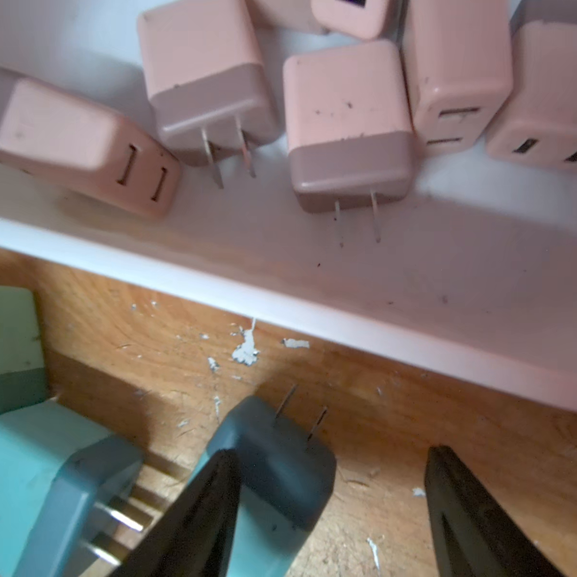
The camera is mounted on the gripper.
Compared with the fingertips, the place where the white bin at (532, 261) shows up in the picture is higher.
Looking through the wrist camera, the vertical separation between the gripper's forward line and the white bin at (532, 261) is 0.039 meters up.
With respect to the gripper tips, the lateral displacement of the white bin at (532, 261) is 0.077 meters to the right.
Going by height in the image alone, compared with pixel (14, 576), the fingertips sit higher.
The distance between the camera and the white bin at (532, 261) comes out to 0.125 meters.
